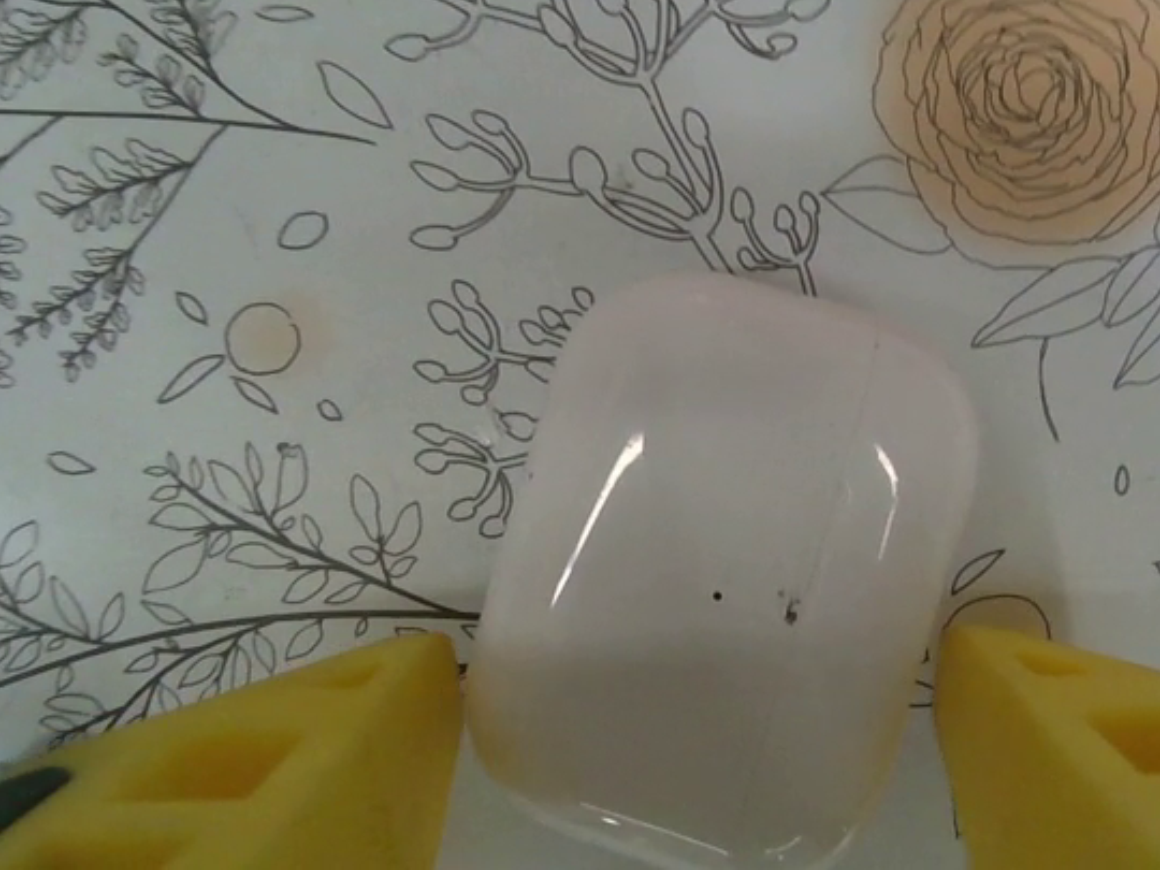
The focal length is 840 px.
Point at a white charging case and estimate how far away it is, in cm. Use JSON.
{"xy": [722, 559], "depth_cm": 9.2}
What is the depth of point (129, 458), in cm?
10.0
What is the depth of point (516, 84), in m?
0.100
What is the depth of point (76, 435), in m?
0.100
